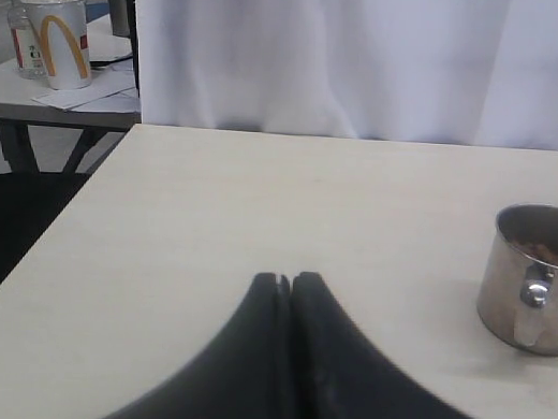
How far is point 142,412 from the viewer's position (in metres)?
0.06

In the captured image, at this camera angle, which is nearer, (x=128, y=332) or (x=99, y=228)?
(x=128, y=332)

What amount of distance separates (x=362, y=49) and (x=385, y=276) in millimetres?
308

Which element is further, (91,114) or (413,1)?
(91,114)

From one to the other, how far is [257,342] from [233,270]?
366 millimetres

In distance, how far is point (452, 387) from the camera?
1.137ft

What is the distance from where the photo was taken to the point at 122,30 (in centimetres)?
116.6

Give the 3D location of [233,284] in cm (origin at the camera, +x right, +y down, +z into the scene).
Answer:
(-3.7, 6.1, 43.3)

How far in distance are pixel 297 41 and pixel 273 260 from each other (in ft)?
0.98

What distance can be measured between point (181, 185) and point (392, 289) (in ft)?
0.85

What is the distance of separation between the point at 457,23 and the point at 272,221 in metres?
0.33

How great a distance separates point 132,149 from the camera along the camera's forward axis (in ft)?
2.12

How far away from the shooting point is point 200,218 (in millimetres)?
515

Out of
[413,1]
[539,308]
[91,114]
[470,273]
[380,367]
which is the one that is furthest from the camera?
[91,114]

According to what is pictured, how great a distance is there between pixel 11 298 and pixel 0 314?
0.70 inches

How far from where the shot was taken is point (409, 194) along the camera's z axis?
564mm

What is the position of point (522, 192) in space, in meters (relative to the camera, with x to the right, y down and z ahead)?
(0.266, -0.018, 0.574)

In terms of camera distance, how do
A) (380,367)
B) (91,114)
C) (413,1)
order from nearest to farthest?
(380,367), (413,1), (91,114)

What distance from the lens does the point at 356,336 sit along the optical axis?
0.293 ft

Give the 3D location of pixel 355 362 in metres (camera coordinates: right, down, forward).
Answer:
(0.012, 0.023, 0.080)

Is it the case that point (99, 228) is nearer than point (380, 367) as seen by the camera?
No

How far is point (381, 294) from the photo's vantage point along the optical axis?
1.390 ft

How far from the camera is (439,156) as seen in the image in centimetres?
65.1
